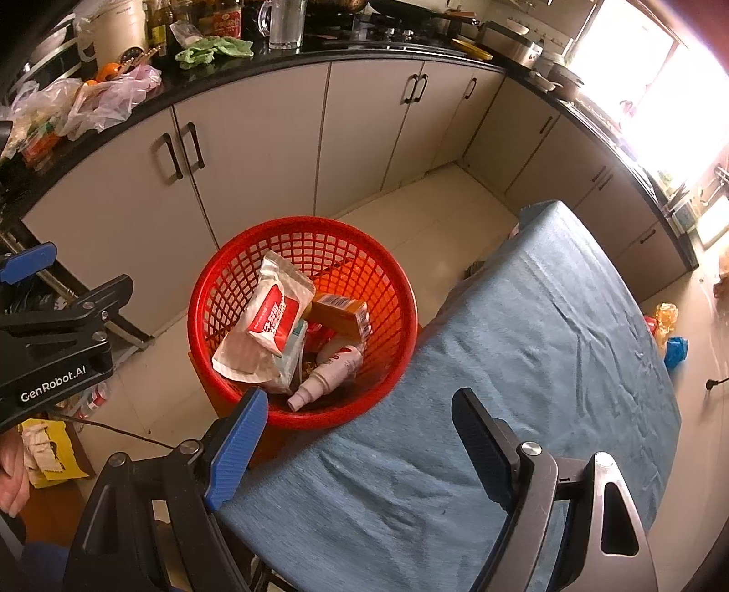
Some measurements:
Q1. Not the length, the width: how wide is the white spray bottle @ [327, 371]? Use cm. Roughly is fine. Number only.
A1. 3

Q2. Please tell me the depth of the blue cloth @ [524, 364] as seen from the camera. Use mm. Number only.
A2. 264

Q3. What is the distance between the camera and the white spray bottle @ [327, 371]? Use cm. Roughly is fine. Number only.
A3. 28

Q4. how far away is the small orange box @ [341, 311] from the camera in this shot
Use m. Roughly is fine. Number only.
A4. 0.31

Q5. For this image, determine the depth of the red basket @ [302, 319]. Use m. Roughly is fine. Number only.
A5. 0.28

